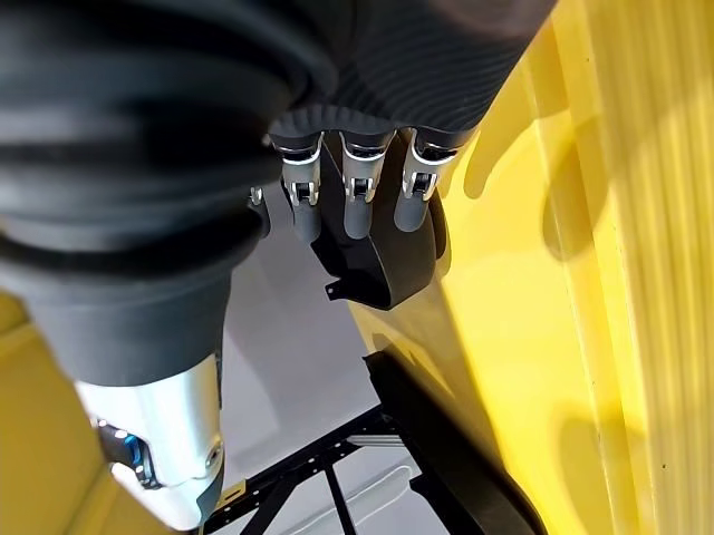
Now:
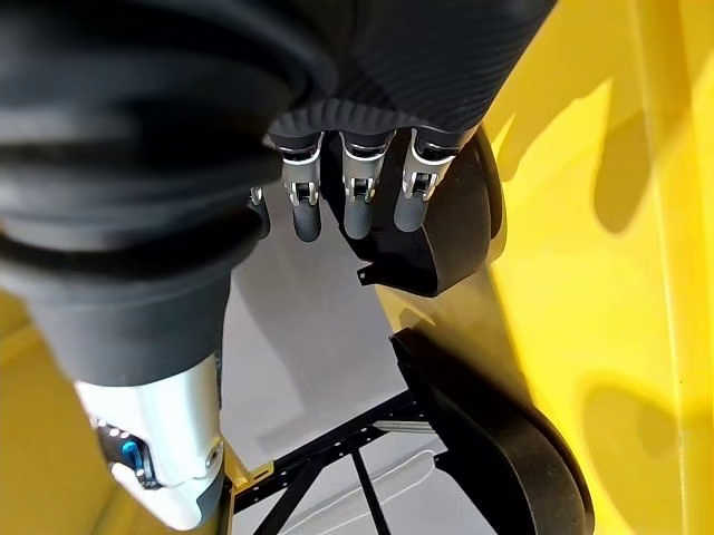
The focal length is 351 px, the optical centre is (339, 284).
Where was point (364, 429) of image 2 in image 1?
[337, 444]
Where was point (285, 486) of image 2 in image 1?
[257, 506]
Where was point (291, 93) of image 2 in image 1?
on the gripper
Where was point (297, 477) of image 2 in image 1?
[269, 496]
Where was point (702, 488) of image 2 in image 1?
[624, 488]
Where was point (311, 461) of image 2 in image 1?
[284, 479]
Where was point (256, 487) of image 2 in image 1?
[227, 508]
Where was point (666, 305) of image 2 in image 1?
[574, 319]
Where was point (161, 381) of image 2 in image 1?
on the gripper
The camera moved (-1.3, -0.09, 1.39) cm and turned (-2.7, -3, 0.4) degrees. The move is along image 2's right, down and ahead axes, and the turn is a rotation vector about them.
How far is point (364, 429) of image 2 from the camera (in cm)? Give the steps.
Match in image 1: (337, 444)
Lens distortion: small
Without the rotation = (337, 444) rotated by (2.7, 3, -0.4) degrees = (356, 425)
Disparity in x = 356 − 364 = -8 px, too small to triangulate
Depth by eye ≈ 61.5 cm
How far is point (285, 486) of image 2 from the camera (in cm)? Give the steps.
Match in image 1: (257, 506)
Lens distortion: small
Without the rotation = (257, 506) rotated by (2.7, 3, -0.4) degrees = (280, 482)
Disparity in x = 280 − 285 = -5 px, too small to triangulate
Depth by eye ≈ 61.1 cm
